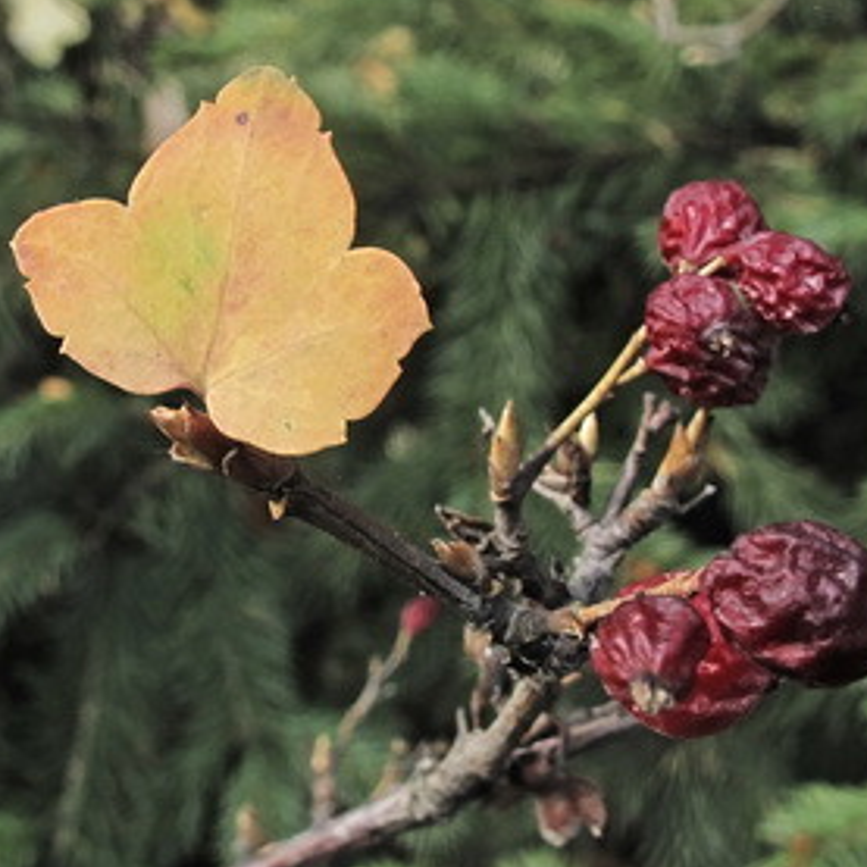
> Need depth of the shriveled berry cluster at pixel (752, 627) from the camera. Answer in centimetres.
approx. 13.3cm
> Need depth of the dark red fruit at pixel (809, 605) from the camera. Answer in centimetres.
approx. 13.1cm
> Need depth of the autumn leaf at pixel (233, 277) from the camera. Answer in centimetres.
approx. 12.4cm
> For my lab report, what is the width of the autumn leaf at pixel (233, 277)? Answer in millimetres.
approx. 23mm
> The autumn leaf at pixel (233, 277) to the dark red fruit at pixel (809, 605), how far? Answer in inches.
approx. 1.7in
